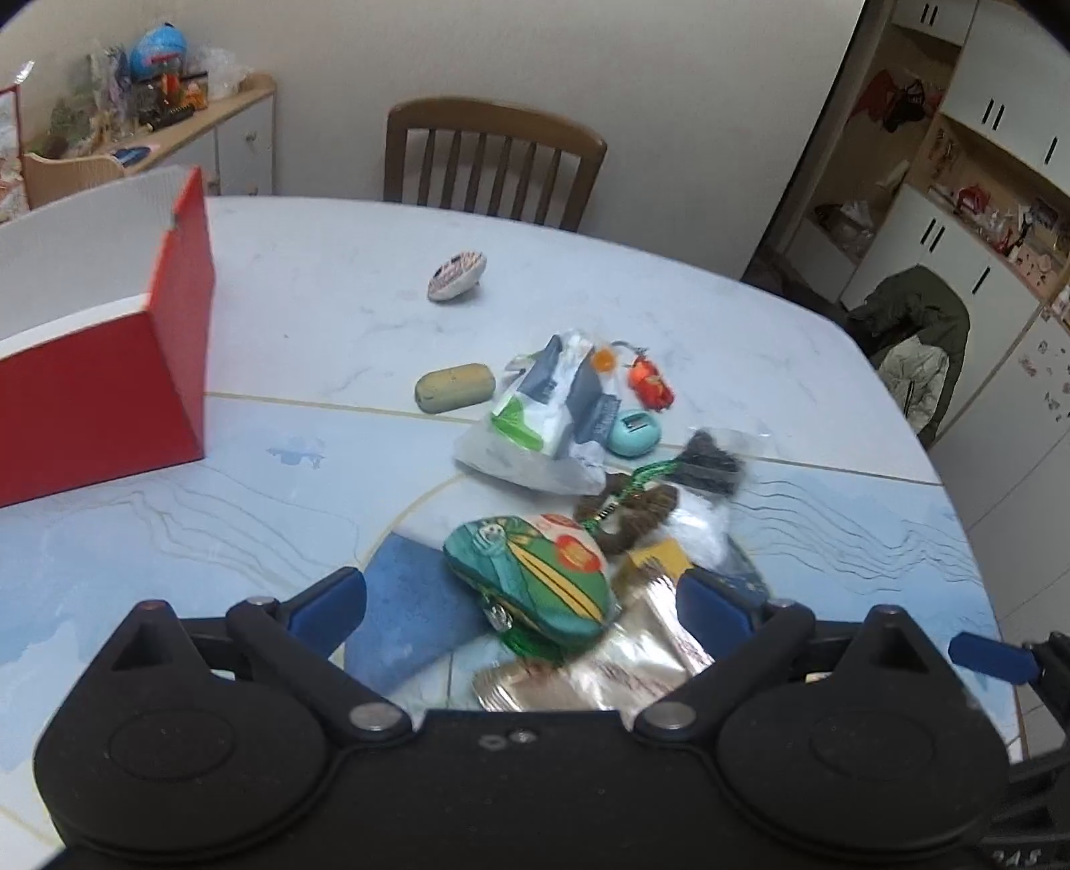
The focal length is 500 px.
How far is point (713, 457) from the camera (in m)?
0.31
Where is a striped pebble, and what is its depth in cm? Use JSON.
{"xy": [456, 276], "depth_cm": 36.9}
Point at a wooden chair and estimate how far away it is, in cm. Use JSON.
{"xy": [491, 117], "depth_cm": 85.9}
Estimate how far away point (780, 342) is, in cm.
49.1
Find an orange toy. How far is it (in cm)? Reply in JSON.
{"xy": [650, 383], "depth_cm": 36.2}
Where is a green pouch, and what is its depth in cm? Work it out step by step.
Pixel: (533, 580)
Edges: (479, 520), (610, 623)
Apparent size = √((610 - 479)² + (623 - 520)²) = 167 px
Physical size ≈ 7.6 cm
Distance = focal length × physical size / apparent size = 500 × 7.6 / 167 = 22.8 cm
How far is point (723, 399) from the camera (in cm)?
39.7
